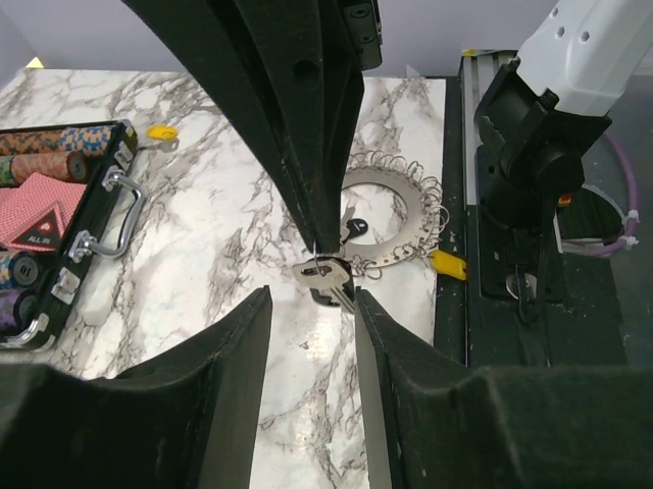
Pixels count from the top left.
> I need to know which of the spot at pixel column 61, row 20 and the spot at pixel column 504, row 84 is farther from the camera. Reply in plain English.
Between the spot at pixel column 61, row 20 and the spot at pixel column 504, row 84, the object deeper in the scene is the spot at pixel column 61, row 20.
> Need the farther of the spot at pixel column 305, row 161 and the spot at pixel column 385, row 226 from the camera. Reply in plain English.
For the spot at pixel column 305, row 161 versus the spot at pixel column 385, row 226, the deeper object is the spot at pixel column 385, row 226.
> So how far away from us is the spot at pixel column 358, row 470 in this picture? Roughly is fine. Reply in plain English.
The spot at pixel column 358, row 470 sits 29 centimeters from the camera.
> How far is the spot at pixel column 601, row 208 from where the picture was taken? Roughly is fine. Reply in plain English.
The depth of the spot at pixel column 601, row 208 is 41 centimeters.
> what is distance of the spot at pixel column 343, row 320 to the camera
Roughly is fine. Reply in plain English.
In camera coordinates, the spot at pixel column 343, row 320 has a depth of 36 centimeters.
